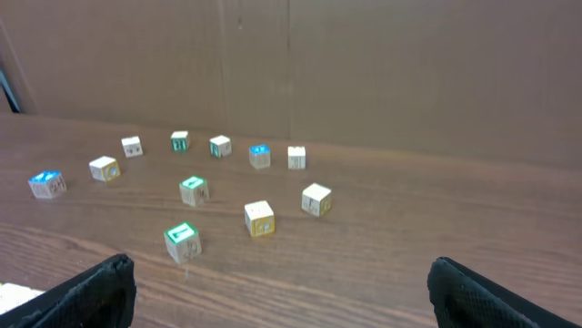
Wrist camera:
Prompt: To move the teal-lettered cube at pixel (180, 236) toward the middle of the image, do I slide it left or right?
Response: right

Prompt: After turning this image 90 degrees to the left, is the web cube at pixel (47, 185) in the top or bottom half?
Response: bottom

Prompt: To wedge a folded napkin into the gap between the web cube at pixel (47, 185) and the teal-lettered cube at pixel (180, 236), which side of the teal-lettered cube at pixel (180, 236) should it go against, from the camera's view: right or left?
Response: left

